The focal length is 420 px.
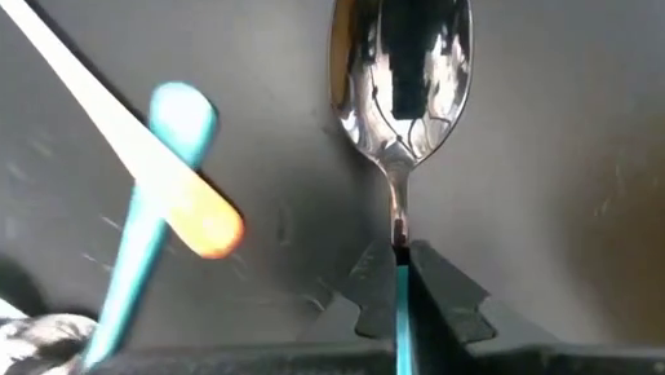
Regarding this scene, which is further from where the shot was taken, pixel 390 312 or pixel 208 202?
pixel 208 202

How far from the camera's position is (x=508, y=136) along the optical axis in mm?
135

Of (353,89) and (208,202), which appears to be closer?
(353,89)

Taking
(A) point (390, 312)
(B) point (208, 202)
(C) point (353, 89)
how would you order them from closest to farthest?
(A) point (390, 312) → (C) point (353, 89) → (B) point (208, 202)

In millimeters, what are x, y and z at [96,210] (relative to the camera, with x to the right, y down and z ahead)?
(-73, 7, 133)

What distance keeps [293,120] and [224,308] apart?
0.207 ft

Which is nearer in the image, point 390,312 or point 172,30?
point 390,312

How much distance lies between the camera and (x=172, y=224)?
0.13 meters

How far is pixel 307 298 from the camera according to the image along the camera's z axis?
0.439ft

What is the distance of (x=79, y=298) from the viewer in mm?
133

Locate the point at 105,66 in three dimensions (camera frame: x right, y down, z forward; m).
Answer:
(-0.070, -0.037, 0.133)

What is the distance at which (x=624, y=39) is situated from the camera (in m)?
0.14

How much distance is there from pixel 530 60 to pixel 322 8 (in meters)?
0.07

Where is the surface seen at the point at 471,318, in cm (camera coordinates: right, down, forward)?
(2.2, 2.1, 6.5)

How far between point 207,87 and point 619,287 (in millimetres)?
151

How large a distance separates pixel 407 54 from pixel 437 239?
6.1 centimetres

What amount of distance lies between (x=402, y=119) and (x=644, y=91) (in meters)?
0.09

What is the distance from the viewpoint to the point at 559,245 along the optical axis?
5.31 inches

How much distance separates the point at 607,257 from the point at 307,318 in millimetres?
103

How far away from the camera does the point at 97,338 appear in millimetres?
130

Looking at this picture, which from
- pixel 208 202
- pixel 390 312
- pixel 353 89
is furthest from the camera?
pixel 208 202

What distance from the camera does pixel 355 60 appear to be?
0.11m

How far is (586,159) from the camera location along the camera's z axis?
13.5 cm
